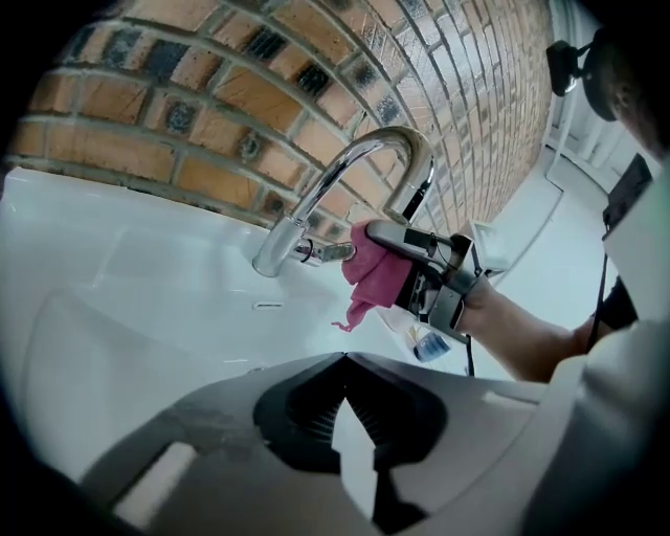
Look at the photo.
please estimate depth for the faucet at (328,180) Around 7.0 inches
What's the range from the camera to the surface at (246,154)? Around 6.6 inches
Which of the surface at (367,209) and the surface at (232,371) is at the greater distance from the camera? The surface at (367,209)
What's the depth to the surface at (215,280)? Around 7.2 inches
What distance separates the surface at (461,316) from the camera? Around 6.3 inches
